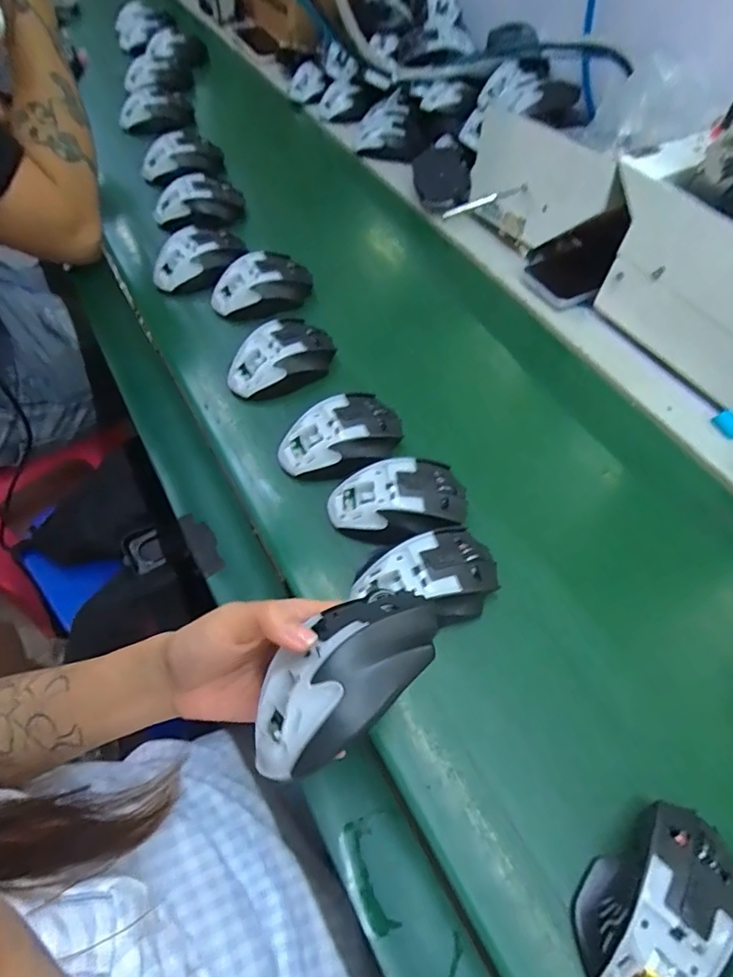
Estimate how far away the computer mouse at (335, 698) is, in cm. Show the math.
Endpoints: (255, 766), (431, 604)
Actual size ≈ 11.9 cm
Size in the image = √((431 − 255)² + (766 − 604)²) = 239 px
Focal length ≈ 510 px
Distance from the camera = focal length × actual size ÷ size in the image = 510 × 11.9 ÷ 239 = 25.4 cm
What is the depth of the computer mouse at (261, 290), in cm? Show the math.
Endpoints: (213, 289), (312, 281)
Actual size ≈ 11.6 cm
Size in the image = √((312 − 213)² + (289 − 281)²) = 99 px
Distance from the camera = focal length × actual size ÷ size in the image = 510 × 11.6 ÷ 99 = 59.8 cm
